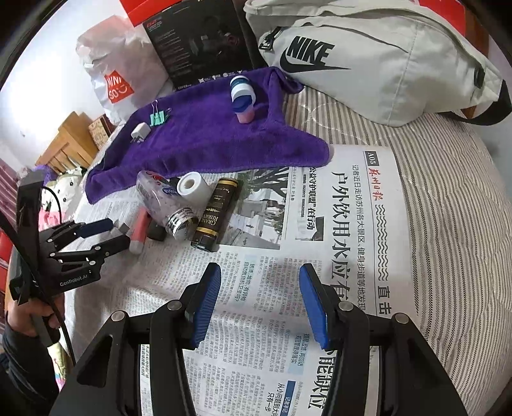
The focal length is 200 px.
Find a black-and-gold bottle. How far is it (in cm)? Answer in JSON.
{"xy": [215, 214], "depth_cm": 18.0}
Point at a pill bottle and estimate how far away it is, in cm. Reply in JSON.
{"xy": [163, 203], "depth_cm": 16.7}
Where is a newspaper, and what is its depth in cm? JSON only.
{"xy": [336, 224], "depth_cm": 15.7}
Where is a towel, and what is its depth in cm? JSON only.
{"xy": [207, 134], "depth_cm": 25.6}
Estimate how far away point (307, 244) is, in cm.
15.7
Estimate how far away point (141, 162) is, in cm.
21.6
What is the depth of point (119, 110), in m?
0.35
